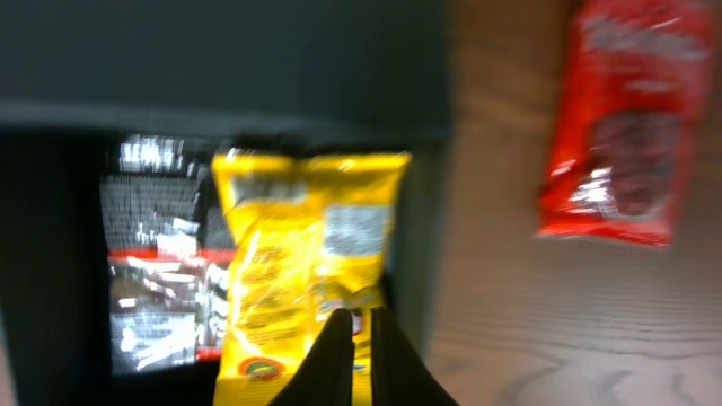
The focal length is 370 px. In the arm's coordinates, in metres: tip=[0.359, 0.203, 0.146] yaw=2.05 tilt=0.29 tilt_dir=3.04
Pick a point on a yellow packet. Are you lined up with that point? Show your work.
Yellow packet: pixel (272, 220)
Going straight down, the gripper lands at: (325, 225)
Error right in the image ≈ -0.029 m
Error up in the image ≈ 0.004 m
Image right, in the arm's axes = (cos(yaw), sin(yaw)) = (cos(2.05), sin(2.05)) = (-0.461, 0.887)
Image up, in the arm's axes = (-sin(yaw), cos(yaw)) = (-0.887, -0.461)
Move = error right × image right + error up × image up = -0.029 × (-0.461, 0.887) + 0.004 × (-0.887, -0.461) = (0.010, -0.028) m
New position = tip + move = (0.359, 0.203) + (0.010, -0.028) = (0.369, 0.175) m
Distance to move = √(0.010² + (-0.028)²) = 0.030 m
Lined up (within 0.02 m)? 0.030 ≥ 0.02, so no
